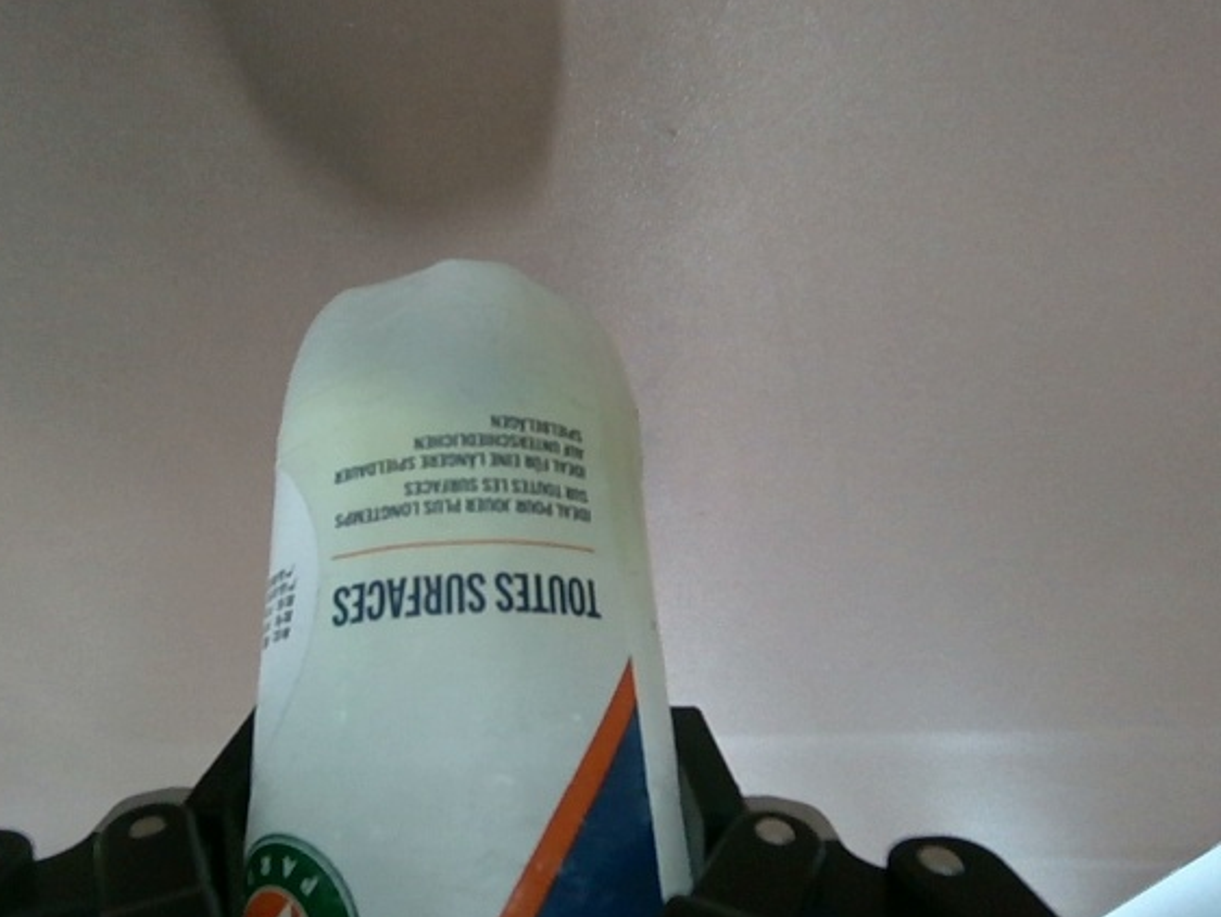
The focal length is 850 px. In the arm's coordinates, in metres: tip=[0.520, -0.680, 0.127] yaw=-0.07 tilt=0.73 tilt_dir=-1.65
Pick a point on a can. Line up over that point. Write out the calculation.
Can: at (461, 657)
Where the gripper would land: (497, 330)
Error right in the image ≈ 0.001 m
Error up in the image ≈ 0.056 m (measured parallel to the ground, though from here the point appears below the landing spot)
Image right, in the arm's axes = (cos(yaw), sin(yaw)) = (cos(-0.07), sin(-0.07)) = (0.998, -0.070)
Image up, in the arm's axes = (-sin(yaw), cos(yaw)) = (0.070, 0.998)
Move = error right · image right + error up · image up = 0.001 · (0.998, -0.070) + 0.056 · (0.070, 0.998) = (0.005, 0.056) m
New position = tip + move = (0.520, -0.680) + (0.005, 0.056) = (0.525, -0.624) m
Distance to move = √(0.005² + 0.056²) = 0.056 m
Lined up before the move (within 0.02 m)? 0.056 ≥ 0.02, so no
